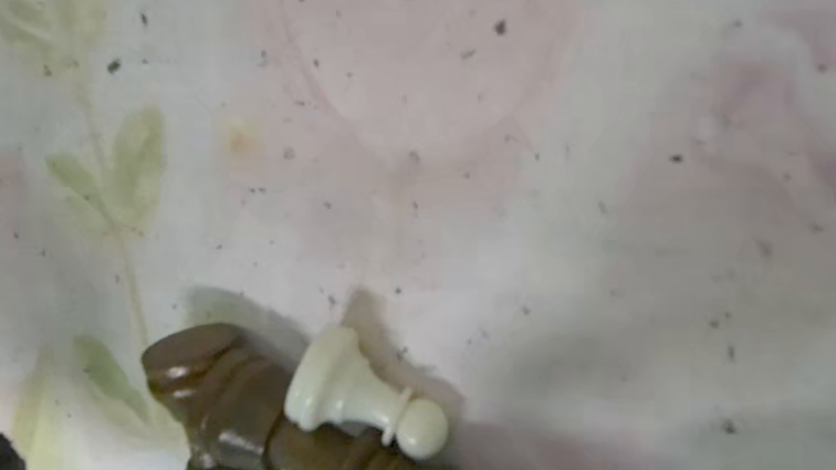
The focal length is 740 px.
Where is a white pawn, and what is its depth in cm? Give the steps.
Position in the image: (334, 392)
Endpoints: (301, 358), (417, 459)
Apparent size = √((417 - 301)² + (459 - 358)²) = 154 px
Actual size ≈ 2.3 cm
Depth = focal length · actual size / apparent size = 740 · 2.3 / 154 = 11.1 cm
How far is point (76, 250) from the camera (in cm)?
15.7
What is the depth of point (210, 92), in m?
0.131
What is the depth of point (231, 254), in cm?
13.5
